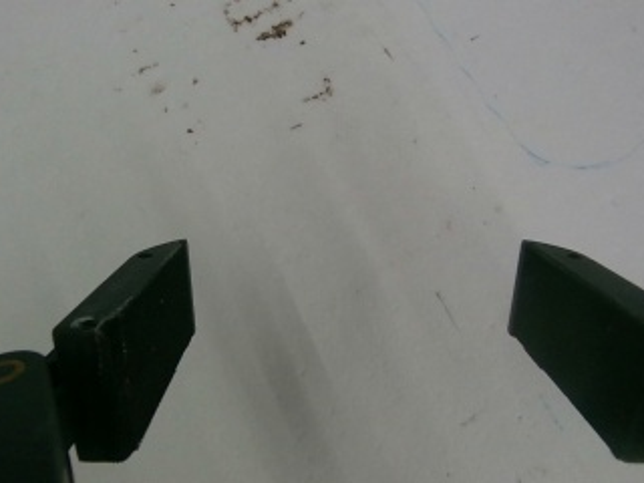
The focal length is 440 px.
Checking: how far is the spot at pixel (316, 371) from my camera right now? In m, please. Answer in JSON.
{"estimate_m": 0.154}

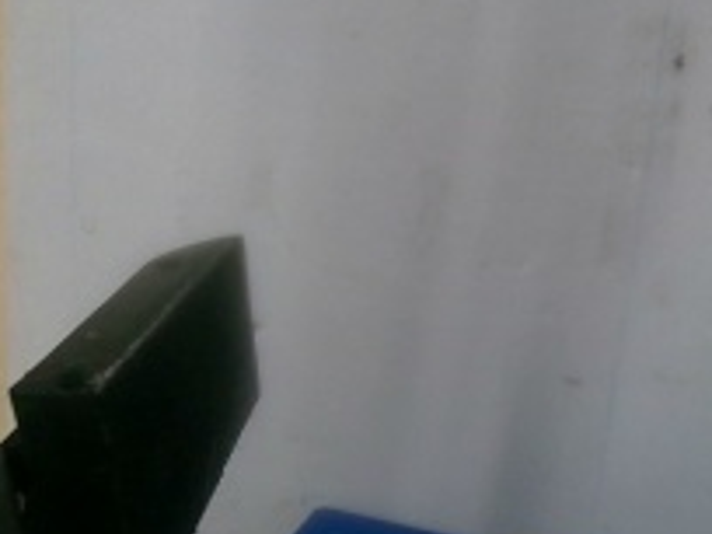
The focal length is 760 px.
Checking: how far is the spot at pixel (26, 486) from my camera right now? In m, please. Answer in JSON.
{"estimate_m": 0.071}

